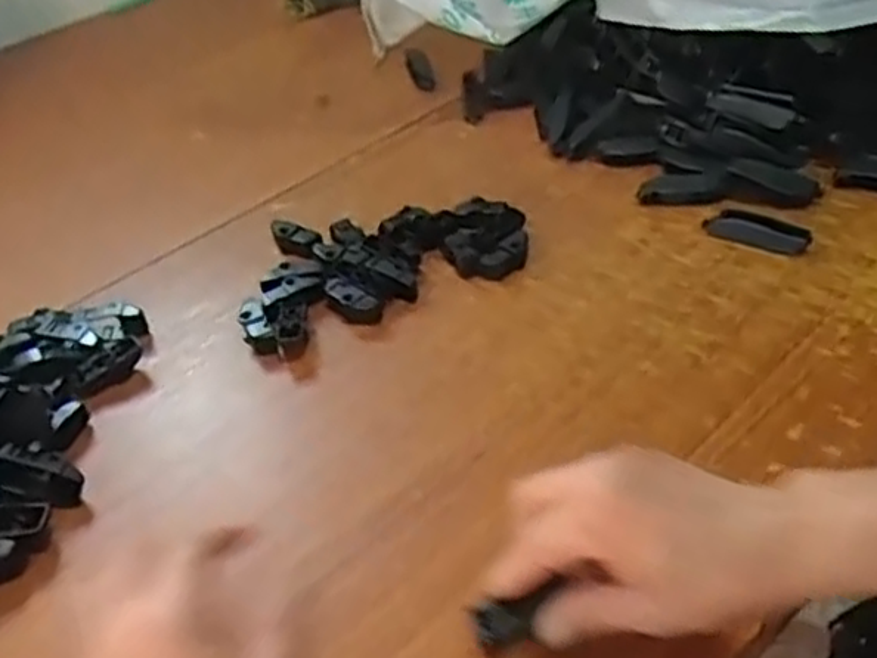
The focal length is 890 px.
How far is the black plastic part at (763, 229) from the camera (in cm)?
65.3
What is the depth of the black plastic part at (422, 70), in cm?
89.4
